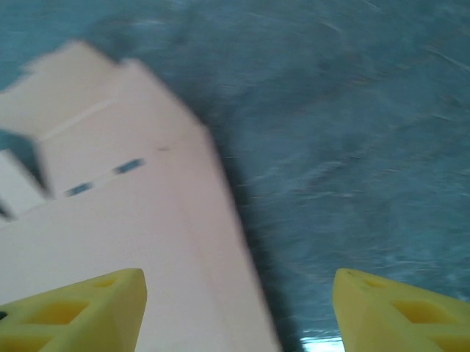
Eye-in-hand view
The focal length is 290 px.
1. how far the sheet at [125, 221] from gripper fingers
approx. 12.0 cm
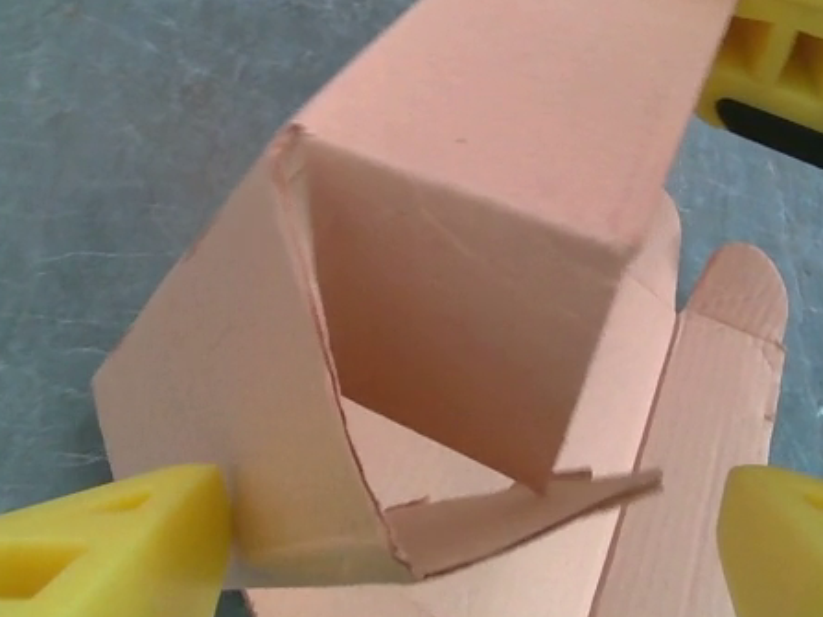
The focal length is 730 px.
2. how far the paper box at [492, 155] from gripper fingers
approx. 4.6 cm
